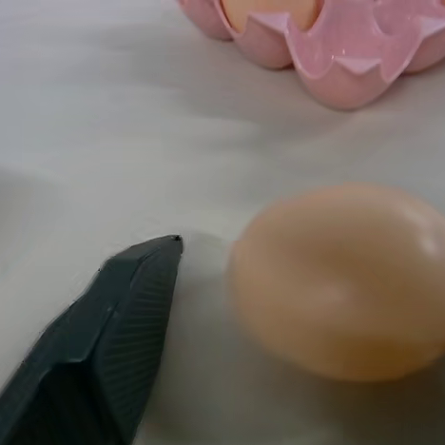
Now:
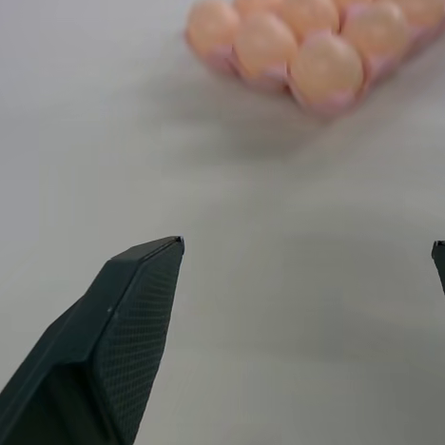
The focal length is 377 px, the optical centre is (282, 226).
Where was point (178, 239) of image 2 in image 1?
on the gripper
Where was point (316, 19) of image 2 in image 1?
out of view
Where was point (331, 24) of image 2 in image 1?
out of view
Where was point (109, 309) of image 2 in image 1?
on the gripper
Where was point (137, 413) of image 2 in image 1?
on the gripper
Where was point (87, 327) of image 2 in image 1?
on the gripper
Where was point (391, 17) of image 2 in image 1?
out of view
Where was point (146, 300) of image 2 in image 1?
on the gripper
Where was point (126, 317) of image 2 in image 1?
on the gripper
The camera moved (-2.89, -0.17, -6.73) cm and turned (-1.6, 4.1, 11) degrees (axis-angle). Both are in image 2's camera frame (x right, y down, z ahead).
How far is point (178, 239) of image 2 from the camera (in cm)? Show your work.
Same point in image 1: it moves with the camera, so can't triangulate
Estimated depth ≈ 10.0 cm
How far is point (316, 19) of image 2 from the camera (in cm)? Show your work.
Same point in image 1: out of view, so can't triangulate
Estimated depth ≈ 21.9 cm
